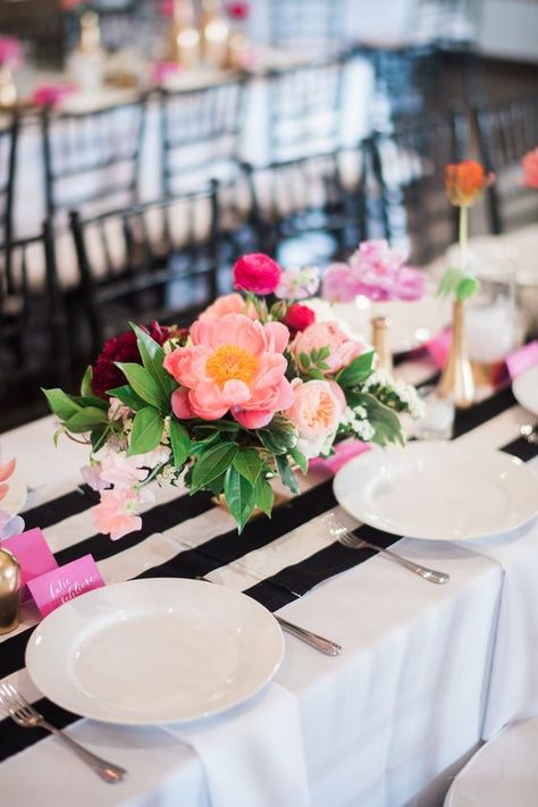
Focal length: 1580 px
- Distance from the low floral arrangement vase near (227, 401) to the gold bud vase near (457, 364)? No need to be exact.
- 0.6 meters
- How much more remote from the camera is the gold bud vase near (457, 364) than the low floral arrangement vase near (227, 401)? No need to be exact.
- 0.5 meters
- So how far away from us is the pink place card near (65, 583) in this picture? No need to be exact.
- 1.7 meters
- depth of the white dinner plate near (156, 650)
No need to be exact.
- 1.6 meters
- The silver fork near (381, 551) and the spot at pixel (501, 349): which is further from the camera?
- The spot at pixel (501, 349)
